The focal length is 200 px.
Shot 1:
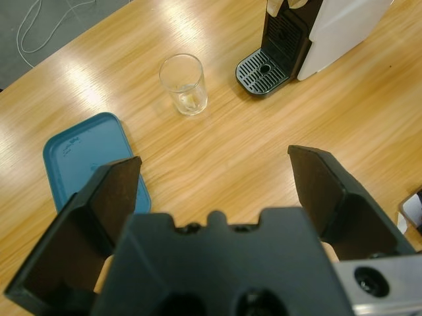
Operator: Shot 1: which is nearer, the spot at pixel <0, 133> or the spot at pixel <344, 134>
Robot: Closer: the spot at pixel <344, 134>
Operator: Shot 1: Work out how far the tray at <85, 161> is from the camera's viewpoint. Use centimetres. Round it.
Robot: Depth: 39 cm.
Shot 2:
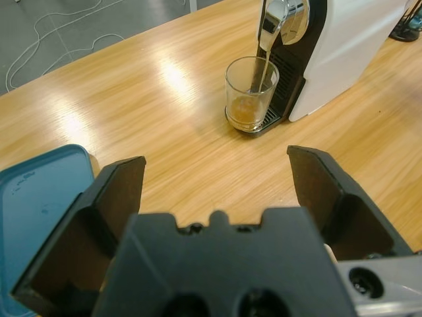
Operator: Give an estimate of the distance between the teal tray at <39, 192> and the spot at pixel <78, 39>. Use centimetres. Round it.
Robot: 202 cm or so.
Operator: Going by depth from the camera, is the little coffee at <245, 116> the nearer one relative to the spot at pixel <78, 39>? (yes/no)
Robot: yes
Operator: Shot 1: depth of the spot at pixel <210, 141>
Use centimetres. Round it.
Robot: I'd estimate 37 cm.
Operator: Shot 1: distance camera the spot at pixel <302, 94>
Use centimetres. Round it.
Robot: Maybe 37 cm.
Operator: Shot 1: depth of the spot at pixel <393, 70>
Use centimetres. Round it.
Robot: The camera is 37 cm from the spot at pixel <393, 70>.
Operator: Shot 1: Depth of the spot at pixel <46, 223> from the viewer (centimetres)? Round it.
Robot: It's about 37 cm away.
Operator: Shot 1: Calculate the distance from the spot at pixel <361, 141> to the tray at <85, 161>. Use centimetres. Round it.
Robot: 52 cm or so.
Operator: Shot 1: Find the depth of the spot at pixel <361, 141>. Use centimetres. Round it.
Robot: I'd estimate 34 cm.
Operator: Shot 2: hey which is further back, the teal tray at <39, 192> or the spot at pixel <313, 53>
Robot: I'd go with the teal tray at <39, 192>.
